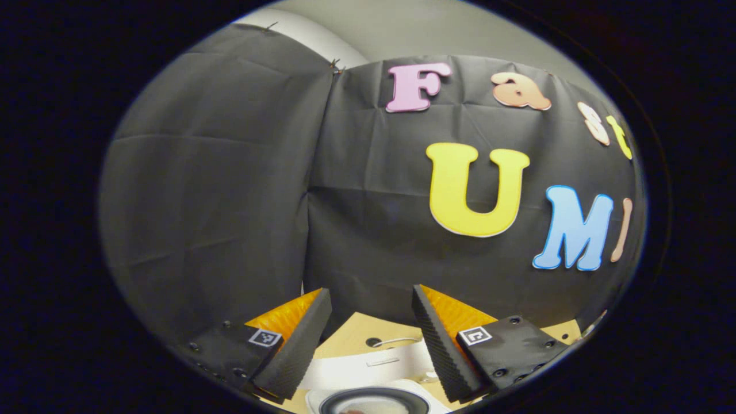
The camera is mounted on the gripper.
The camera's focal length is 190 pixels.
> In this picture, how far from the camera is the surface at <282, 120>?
25 in
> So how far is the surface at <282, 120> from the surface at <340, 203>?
19 in
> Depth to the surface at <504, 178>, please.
19 in
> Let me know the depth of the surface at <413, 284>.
24 in
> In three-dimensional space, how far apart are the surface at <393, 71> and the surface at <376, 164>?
24 in
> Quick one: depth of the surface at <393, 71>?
26 in
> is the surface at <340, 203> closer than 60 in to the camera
yes
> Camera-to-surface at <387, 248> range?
26 in
